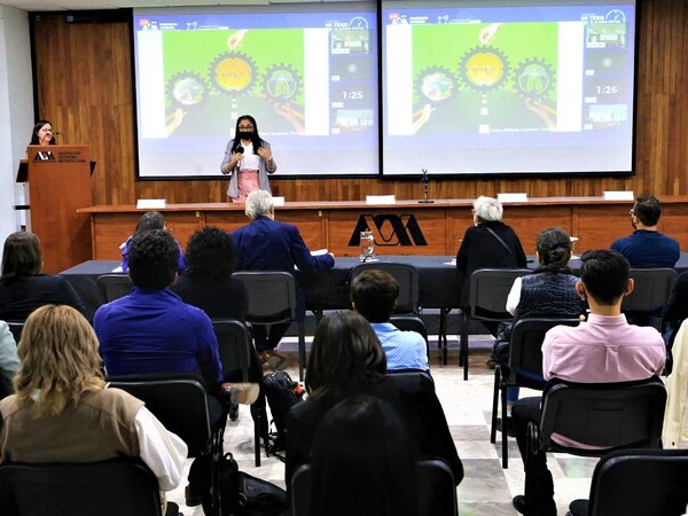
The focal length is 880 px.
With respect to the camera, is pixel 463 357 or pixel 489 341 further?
pixel 489 341

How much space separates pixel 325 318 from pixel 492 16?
801 centimetres

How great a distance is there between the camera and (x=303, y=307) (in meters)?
5.63

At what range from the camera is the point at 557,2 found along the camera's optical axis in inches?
374

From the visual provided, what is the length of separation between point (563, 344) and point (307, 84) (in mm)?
7099

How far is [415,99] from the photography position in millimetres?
9745

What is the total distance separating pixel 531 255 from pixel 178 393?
17.5 ft

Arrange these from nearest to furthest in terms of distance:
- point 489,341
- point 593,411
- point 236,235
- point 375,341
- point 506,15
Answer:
point 375,341
point 593,411
point 236,235
point 489,341
point 506,15

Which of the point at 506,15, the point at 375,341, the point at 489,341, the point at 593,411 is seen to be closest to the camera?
the point at 375,341

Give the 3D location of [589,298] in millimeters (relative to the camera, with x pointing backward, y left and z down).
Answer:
(-3252, -914, 151)

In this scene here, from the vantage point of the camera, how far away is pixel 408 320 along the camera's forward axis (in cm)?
366

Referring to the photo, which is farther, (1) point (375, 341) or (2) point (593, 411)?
(2) point (593, 411)

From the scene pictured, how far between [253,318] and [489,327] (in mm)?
1560

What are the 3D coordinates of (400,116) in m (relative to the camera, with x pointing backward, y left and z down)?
(-9.80, -0.63, -1.58)

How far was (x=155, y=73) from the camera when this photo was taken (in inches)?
388

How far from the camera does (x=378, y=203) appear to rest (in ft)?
26.4

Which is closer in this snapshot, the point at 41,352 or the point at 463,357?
the point at 41,352

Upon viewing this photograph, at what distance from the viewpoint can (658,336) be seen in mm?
3170

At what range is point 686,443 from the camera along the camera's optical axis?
3465 mm

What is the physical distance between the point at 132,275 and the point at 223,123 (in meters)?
6.94

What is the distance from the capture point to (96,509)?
2.31 m

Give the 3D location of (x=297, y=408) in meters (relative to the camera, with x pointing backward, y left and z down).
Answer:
(-2.27, 0.12, 0.39)

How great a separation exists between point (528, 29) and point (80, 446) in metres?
8.24
